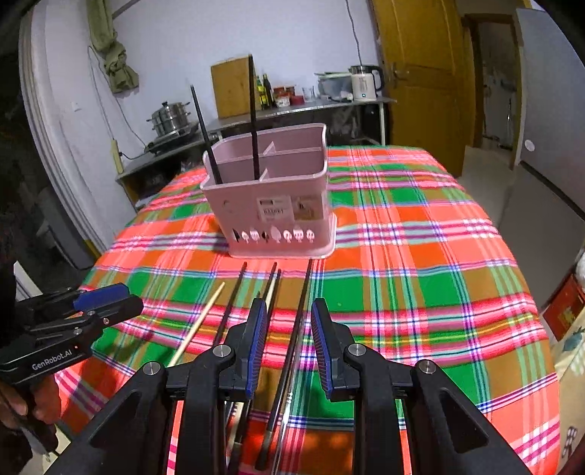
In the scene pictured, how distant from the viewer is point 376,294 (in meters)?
0.229

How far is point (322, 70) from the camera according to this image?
1.403m

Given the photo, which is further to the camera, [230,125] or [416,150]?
[230,125]

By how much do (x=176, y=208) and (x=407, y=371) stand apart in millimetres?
505

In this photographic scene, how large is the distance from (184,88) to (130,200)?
2.964 feet

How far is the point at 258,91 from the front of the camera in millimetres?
1416

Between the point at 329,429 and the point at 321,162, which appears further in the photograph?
the point at 321,162

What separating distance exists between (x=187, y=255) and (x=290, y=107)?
1318 mm

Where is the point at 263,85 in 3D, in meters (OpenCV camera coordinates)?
(-0.196, -1.091, 1.403)

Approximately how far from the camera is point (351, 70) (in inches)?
44.28

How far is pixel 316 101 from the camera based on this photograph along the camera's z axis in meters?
1.392

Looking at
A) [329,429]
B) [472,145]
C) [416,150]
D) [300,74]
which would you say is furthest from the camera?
[472,145]

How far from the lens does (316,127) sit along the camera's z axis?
271 millimetres

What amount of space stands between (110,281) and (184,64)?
1.682 metres

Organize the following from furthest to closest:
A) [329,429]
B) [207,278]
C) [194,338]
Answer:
[207,278] → [194,338] → [329,429]

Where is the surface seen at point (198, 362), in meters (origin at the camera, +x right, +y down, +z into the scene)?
(-0.031, 0.042, 0.066)

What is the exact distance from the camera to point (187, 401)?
0.048 meters

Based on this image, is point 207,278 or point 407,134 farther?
point 407,134

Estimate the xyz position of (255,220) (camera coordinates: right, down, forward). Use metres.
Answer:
(-0.044, -0.020, 0.272)

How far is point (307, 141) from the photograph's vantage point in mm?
285

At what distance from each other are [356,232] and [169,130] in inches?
56.62

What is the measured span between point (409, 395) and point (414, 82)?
1795 mm

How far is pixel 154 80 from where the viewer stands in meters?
1.222
